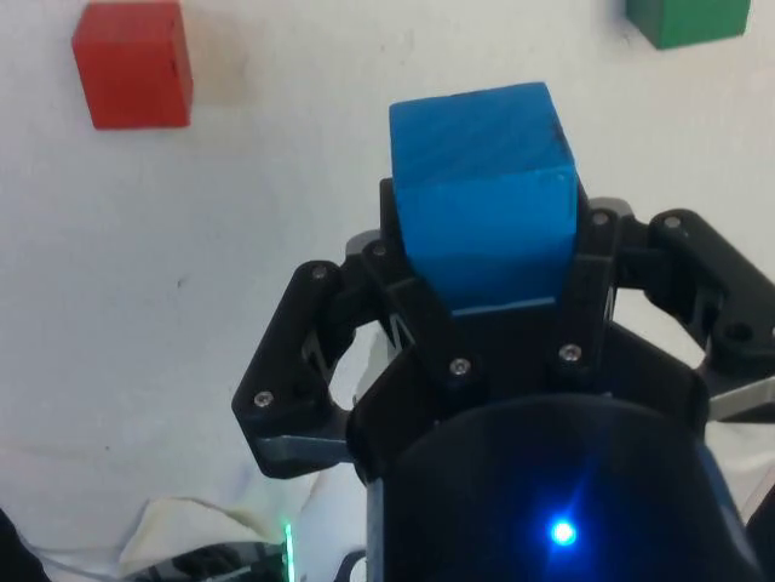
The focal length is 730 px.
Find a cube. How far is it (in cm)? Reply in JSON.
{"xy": [130, 49], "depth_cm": 36.7}
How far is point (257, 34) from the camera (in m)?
0.42
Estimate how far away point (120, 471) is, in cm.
68.4
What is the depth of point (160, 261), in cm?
52.3
